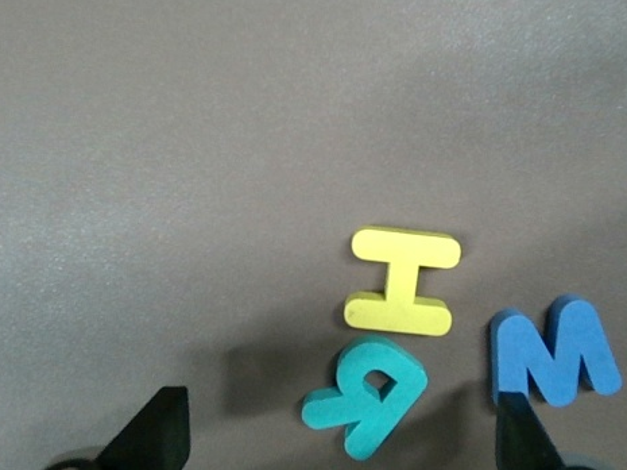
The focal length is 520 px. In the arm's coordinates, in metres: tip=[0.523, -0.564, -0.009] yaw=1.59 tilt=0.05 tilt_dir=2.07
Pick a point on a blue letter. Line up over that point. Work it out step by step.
Blue letter: pixel (577, 341)
Spot straight below the gripper: (343, 417)
Gap right in the image ≈ 0.070 m
Gap up in the image ≈ 0.025 m
Image right, in the arm's axes = (cos(yaw), sin(yaw)) = (cos(1.59), sin(1.59)) = (-0.019, 1.000)
Image up, in the arm's axes = (-sin(yaw), cos(yaw)) = (-1.000, -0.019)
Move = gap right · image right + gap up · image up = 0.070 · (-0.019, 1.000) + 0.025 · (-1.000, -0.019) = (-0.026, 0.070) m
New position = tip + move = (0.523, -0.564) + (-0.026, 0.070) = (0.497, -0.494) m
Length of the move = √((-0.026)² + 0.070²) = 0.075 m
Lined up already (within 0.02 m)? 0.075 ≥ 0.02, so no
